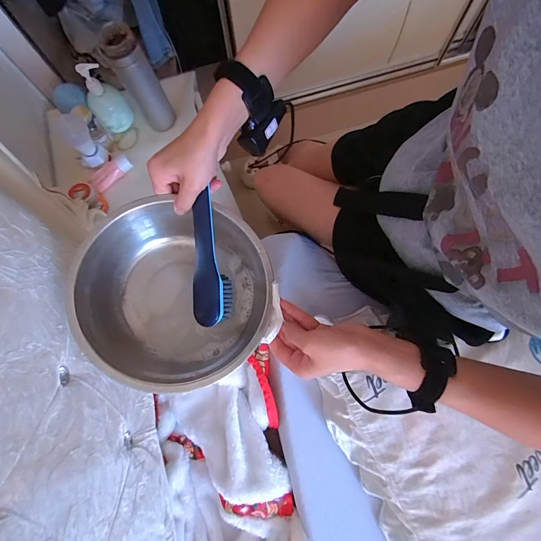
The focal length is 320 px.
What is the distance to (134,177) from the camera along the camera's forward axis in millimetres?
726

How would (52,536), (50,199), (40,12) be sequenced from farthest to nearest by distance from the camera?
(40,12) → (50,199) → (52,536)

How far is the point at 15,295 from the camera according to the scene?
0.319m

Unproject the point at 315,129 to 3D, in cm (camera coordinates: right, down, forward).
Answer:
(18.1, -57.1, 129.8)

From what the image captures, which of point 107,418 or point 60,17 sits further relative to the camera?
point 60,17

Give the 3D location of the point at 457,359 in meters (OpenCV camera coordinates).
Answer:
(0.197, 0.093, 0.336)

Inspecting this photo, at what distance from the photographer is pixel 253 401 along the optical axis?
491 millimetres

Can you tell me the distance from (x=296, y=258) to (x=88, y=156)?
50.2 cm

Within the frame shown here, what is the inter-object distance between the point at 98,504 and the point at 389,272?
447 millimetres

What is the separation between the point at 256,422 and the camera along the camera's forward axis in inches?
19.49

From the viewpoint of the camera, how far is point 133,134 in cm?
74.8

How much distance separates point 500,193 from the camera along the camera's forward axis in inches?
8.64

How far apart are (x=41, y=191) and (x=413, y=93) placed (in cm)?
132.2

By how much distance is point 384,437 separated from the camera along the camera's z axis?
436mm

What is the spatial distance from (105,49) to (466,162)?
24.02 inches

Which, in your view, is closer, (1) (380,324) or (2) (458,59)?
(1) (380,324)

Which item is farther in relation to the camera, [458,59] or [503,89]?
[458,59]

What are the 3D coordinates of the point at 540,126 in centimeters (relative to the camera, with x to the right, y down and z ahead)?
(16.0, -8.5, 18.9)

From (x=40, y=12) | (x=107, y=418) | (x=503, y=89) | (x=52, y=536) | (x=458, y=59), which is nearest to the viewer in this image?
(x=503, y=89)

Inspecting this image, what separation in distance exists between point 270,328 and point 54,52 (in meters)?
1.027

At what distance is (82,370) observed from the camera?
0.381 m

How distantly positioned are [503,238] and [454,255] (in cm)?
4.7

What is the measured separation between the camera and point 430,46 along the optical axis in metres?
1.049
